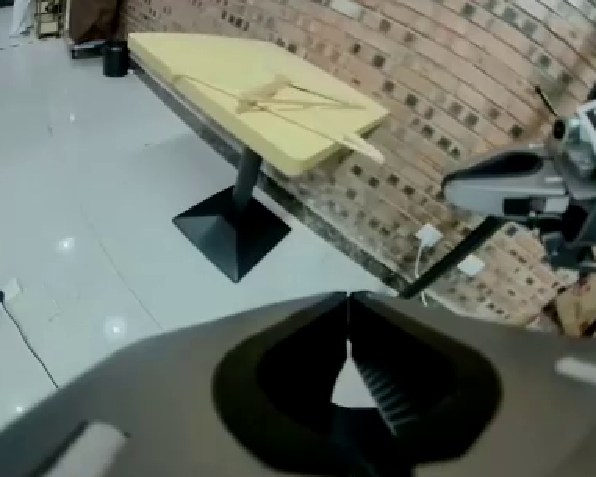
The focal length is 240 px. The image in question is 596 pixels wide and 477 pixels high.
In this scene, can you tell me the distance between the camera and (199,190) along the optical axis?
44.14 inches

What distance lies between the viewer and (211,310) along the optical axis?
85.7 cm

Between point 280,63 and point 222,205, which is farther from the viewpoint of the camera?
point 222,205

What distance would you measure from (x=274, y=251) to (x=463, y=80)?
3.201 ft

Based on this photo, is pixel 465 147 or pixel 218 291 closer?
pixel 465 147

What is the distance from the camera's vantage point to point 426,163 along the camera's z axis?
0.707 m

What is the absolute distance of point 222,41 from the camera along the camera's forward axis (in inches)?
22.20

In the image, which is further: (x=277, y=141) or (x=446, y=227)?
(x=446, y=227)

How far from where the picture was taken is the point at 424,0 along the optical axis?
40.7cm

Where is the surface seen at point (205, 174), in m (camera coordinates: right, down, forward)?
(-0.486, -0.316, 1.185)

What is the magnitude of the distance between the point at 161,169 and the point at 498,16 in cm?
149.5

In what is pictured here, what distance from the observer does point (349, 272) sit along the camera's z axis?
3.668 feet

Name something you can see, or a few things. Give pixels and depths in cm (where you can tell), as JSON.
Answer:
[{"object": "table", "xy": [216, 69], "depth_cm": 42.4}, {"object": "hanger", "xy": [287, 99]}]

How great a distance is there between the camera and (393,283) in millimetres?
1117

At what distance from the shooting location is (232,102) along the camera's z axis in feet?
1.188

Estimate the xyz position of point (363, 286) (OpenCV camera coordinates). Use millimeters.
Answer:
(301, 235, 1095)

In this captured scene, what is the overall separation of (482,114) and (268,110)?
644 mm

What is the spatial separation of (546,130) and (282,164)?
784 millimetres
